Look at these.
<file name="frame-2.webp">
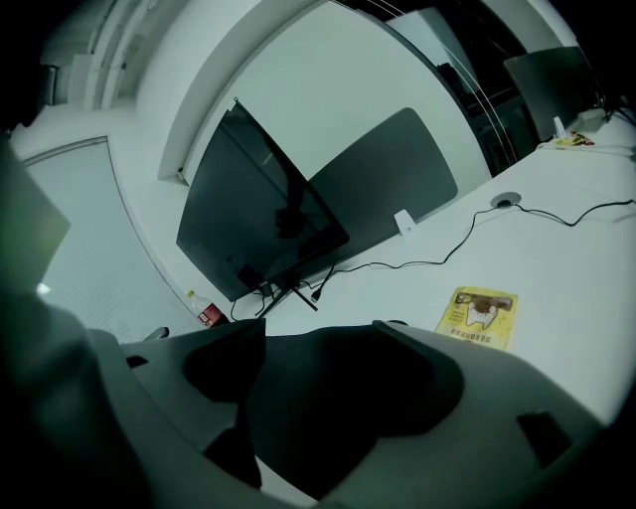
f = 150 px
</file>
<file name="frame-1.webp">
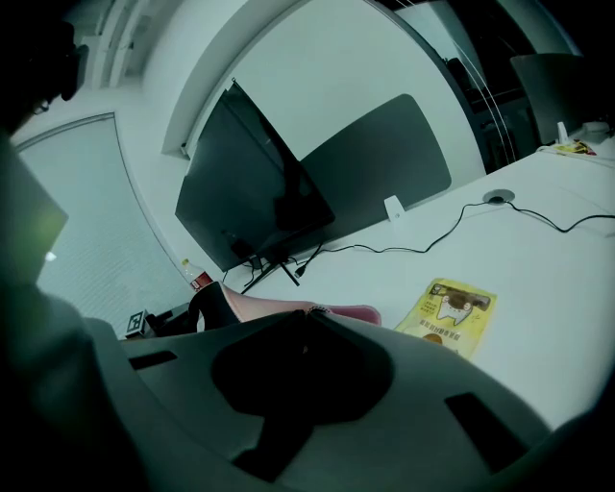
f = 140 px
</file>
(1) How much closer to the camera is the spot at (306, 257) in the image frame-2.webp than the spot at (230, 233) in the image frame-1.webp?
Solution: 9.0 cm
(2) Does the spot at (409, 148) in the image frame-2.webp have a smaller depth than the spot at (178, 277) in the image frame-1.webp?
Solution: yes
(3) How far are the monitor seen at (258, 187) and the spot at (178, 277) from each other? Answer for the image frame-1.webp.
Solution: 70.9 cm
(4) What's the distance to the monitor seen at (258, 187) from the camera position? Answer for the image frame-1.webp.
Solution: 30.6 cm
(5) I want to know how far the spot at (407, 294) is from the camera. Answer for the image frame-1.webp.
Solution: 16.3 cm
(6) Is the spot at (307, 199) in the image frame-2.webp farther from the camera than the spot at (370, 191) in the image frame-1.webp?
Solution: no
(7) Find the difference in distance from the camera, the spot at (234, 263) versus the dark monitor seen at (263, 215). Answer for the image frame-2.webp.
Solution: 12.9 cm
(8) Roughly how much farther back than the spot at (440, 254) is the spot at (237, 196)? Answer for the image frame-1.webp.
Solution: 16.8 cm
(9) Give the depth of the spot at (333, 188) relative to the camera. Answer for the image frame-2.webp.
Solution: 37.1 cm
